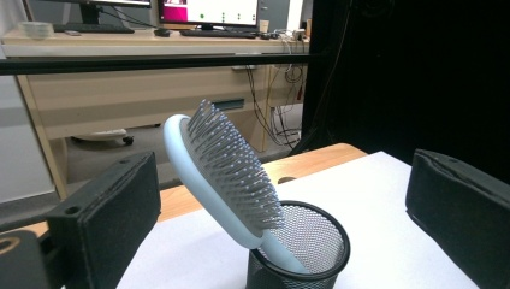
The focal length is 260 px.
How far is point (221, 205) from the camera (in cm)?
16.5
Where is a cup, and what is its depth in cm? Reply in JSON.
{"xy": [312, 235], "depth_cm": 26.3}
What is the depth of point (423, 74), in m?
1.205
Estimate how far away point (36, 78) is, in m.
1.036
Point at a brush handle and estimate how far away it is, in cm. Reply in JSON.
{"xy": [280, 257], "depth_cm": 21.4}
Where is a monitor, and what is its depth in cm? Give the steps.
Pixel: (207, 13)
Edge pixels: (159, 15), (256, 15)
Size in pixels = 256 - 159 = 97 px
True size ≈ 61.4 cm
Distance from the camera = focal length * true size / size in pixels = 260 * 61.4 / 97 = 164.6 cm
